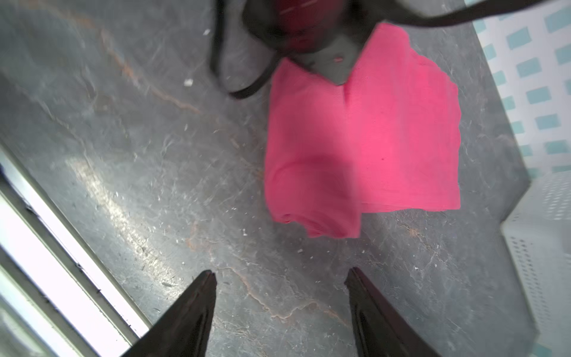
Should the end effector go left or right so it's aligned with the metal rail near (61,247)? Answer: left
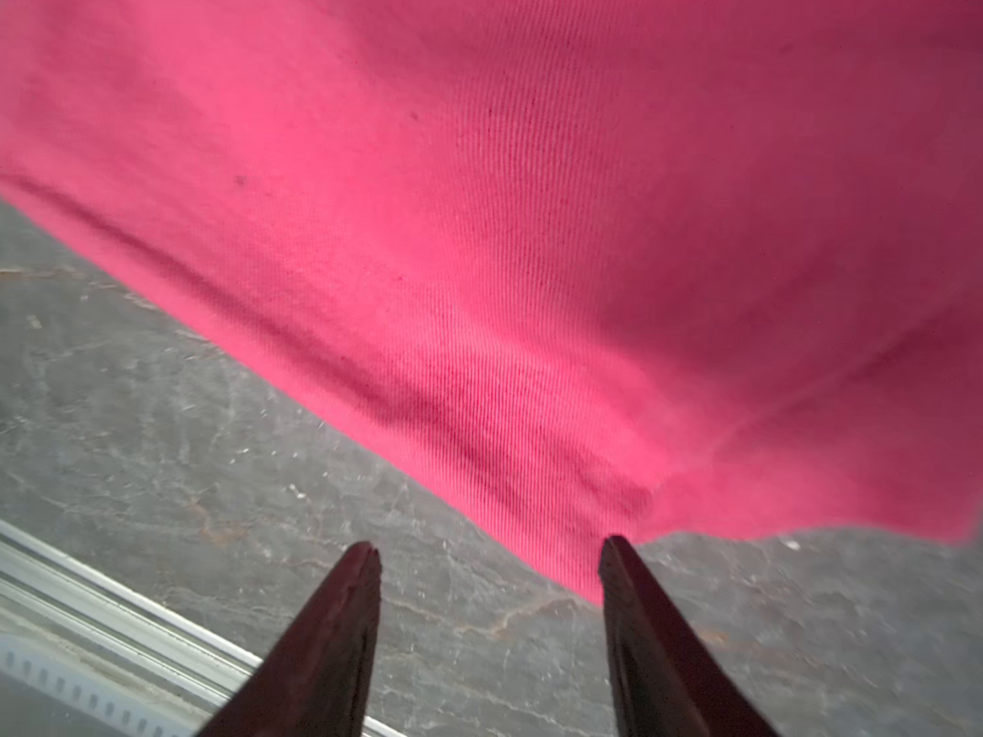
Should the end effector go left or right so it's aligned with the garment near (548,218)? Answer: right
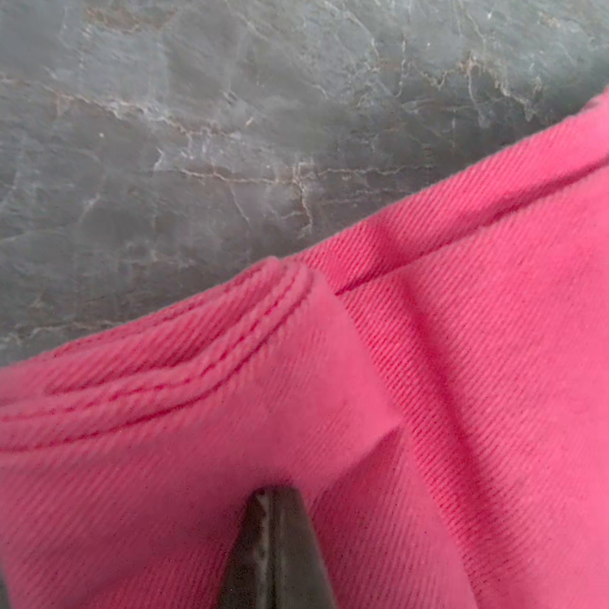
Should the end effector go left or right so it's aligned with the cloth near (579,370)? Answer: right
